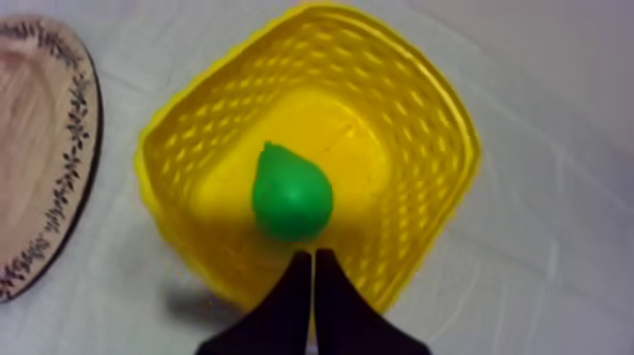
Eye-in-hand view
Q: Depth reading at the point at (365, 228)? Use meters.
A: 0.307
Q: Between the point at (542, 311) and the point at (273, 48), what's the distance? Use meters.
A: 0.391
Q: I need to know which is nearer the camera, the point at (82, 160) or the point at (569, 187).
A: point at (82, 160)
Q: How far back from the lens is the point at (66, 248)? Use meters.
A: 0.246
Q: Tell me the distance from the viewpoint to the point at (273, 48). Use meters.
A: 0.260
